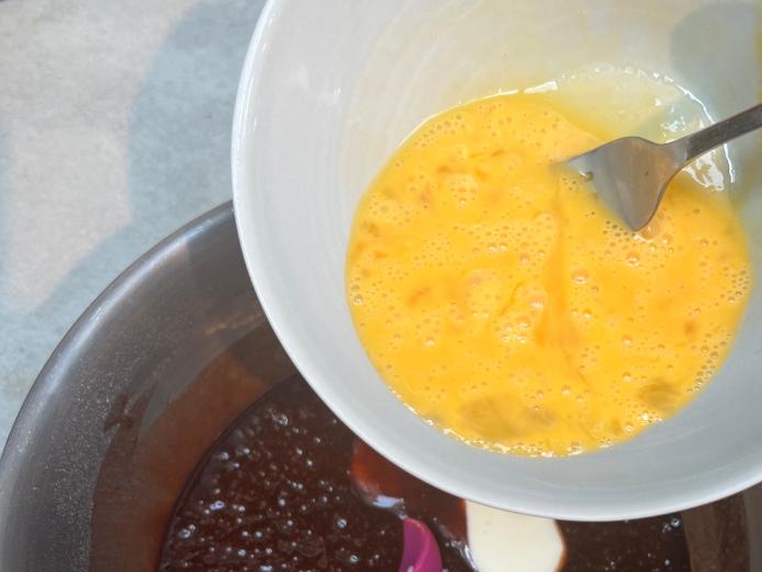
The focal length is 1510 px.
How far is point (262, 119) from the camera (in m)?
0.35
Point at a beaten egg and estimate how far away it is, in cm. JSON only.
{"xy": [537, 283], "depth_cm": 36.7}
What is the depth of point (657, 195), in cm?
36.7
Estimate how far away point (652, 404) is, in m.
0.36
